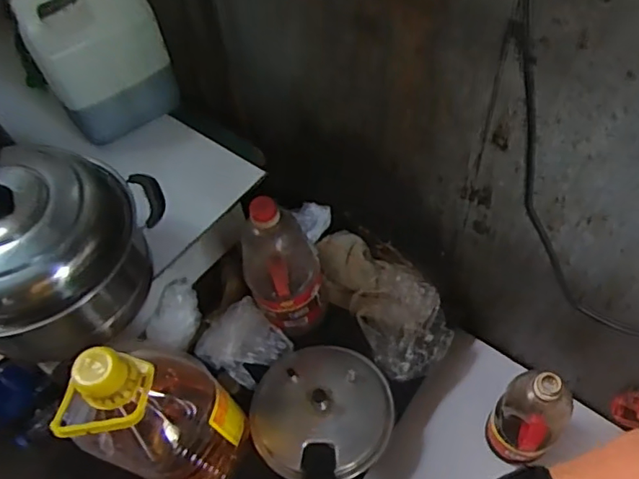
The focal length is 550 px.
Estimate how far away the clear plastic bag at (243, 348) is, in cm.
90.3
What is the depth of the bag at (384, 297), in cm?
94.9
